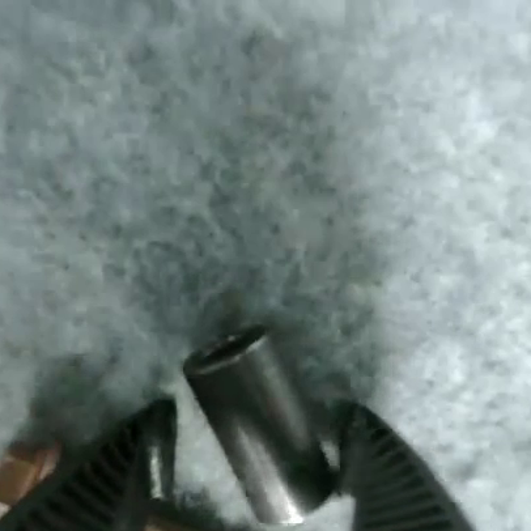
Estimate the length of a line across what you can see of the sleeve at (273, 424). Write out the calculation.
Real span ≈ 1.9 cm
Edges: (224, 449), (308, 408)
Apparent span = sqrt((308 - 224)^2 + (449 - 408)^2) = 93 px
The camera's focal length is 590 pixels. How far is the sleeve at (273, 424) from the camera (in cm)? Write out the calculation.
Distance = focal length * real span / apparent span = 590 * 1.9 / 93 = 12.1 cm
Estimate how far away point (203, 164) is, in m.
0.120
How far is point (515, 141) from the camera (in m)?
0.122
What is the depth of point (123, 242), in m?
0.122
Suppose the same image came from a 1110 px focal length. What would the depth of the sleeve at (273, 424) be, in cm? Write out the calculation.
Distance = focal length * real span / apparent span = 1110 * 1.9 / 93 = 22.7 cm
